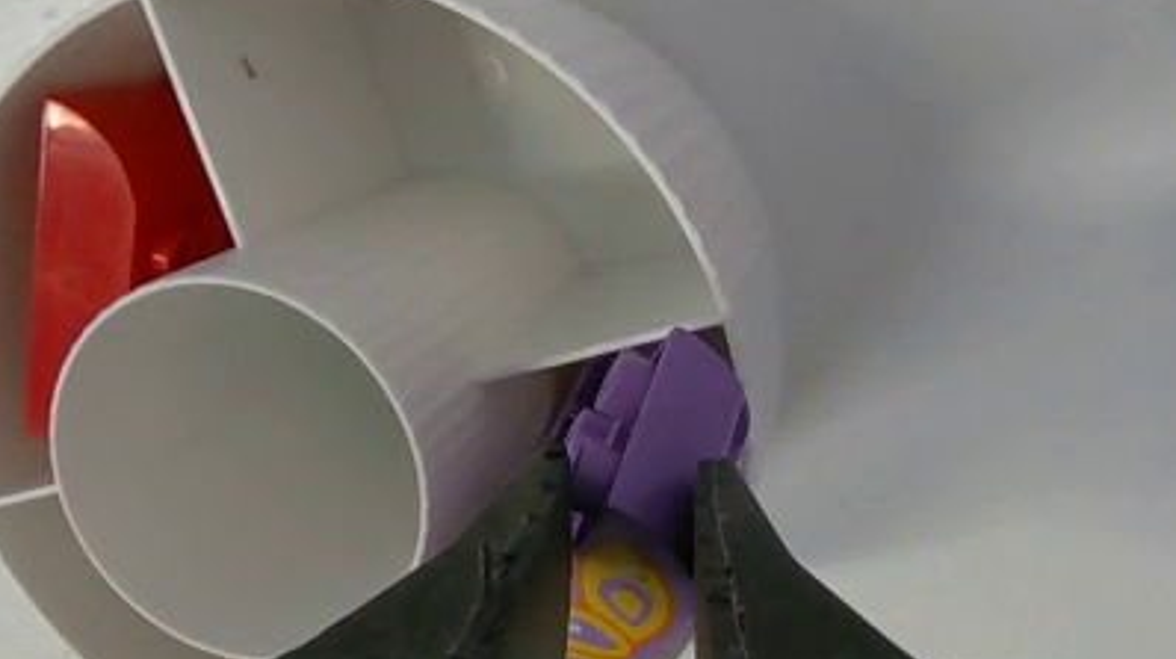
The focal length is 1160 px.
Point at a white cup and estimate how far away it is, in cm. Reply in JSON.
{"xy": [279, 432], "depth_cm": 20.0}
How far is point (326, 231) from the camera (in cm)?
19.2
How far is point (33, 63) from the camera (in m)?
0.184
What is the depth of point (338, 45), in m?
0.232
